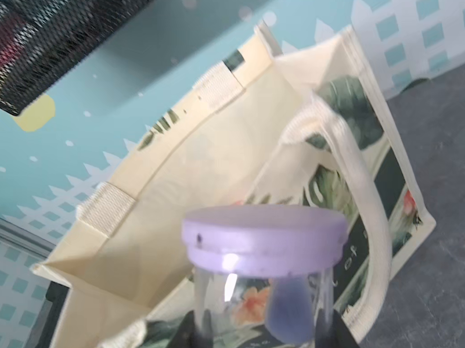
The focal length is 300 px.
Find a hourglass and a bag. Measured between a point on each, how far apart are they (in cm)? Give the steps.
Hourglass: pixel (264, 253), depth ≈ 7.0 cm
Bag: pixel (270, 102), depth ≈ 31.4 cm
Gap across the image ≈ 7.9 cm
Depth gap = 31.4 - 7.0 = 24.4 cm
Straight-line distance = √(gap across the image² + depth gap²) = √(7.9² + 24.4²) = 25.6 cm
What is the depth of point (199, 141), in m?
0.329
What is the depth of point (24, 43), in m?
0.292
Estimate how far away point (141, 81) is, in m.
0.524
